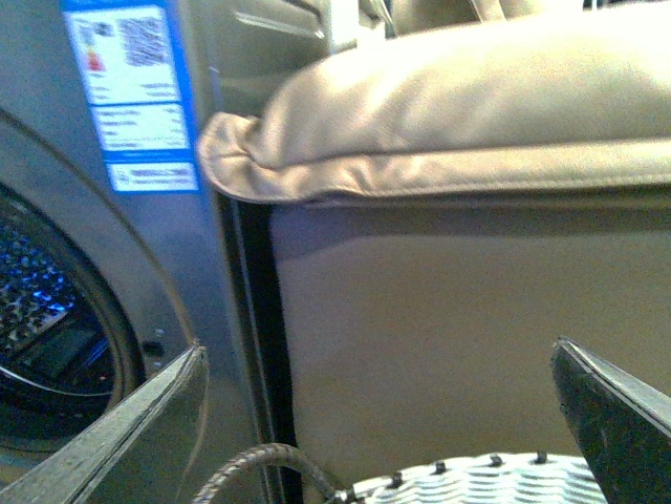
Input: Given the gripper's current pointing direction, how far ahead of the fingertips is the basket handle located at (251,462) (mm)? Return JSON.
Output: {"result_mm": 65}
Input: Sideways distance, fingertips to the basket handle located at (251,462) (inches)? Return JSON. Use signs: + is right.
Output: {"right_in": -2.1}
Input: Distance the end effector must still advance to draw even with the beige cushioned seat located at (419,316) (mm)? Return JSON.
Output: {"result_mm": 184}
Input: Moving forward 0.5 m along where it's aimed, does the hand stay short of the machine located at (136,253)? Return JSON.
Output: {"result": false}
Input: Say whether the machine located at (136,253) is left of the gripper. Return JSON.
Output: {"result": true}
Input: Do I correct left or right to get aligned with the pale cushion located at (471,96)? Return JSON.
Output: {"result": "right"}
